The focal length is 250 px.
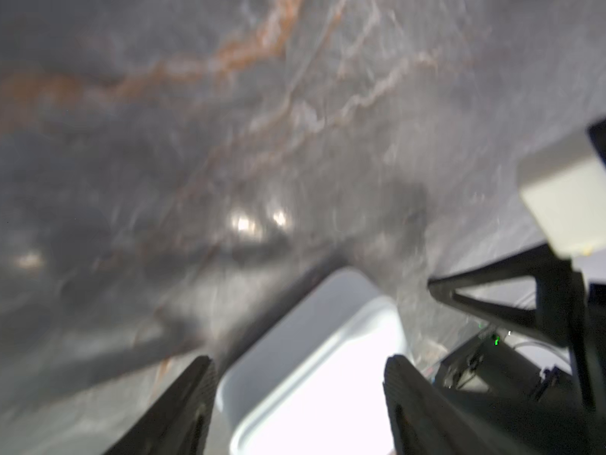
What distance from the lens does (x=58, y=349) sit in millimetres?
77

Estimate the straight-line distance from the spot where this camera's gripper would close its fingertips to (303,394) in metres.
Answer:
0.016

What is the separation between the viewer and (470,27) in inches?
4.34

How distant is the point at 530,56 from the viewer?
0.143 meters

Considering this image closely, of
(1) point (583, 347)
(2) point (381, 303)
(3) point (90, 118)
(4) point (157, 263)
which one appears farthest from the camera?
(1) point (583, 347)

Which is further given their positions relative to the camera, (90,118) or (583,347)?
(583,347)

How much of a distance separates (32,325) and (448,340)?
1.101 feet

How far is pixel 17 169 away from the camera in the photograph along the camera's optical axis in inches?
2.19

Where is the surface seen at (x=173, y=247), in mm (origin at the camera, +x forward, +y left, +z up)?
(83, 43, -6)

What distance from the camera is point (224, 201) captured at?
0.085m

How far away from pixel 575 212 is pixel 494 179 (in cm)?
11.2

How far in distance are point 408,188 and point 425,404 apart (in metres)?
0.092

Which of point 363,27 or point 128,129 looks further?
point 363,27

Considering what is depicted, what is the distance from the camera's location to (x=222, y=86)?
0.071 meters

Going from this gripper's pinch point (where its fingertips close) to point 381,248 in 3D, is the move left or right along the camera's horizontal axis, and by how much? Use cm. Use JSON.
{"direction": "right", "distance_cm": 4.7}

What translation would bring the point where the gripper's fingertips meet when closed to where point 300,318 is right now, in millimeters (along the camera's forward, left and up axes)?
(18, -2, 11)

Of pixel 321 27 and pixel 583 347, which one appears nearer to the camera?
pixel 321 27

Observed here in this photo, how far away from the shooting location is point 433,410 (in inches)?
2.85

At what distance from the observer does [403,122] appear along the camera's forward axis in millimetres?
114

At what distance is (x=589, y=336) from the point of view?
0.133m

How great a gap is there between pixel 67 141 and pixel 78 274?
0.115 ft

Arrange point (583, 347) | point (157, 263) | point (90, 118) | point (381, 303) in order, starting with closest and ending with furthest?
point (90, 118) → point (157, 263) → point (381, 303) → point (583, 347)

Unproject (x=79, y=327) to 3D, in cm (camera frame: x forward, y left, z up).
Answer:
(7.7, 6.9, -2.9)

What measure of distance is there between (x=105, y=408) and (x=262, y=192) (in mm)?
97

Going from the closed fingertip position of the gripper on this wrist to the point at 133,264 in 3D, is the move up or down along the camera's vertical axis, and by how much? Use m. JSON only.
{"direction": "up", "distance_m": 0.039}

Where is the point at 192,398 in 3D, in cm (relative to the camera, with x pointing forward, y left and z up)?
(8.0, 3.5, -5.0)

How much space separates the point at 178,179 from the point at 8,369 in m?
0.071
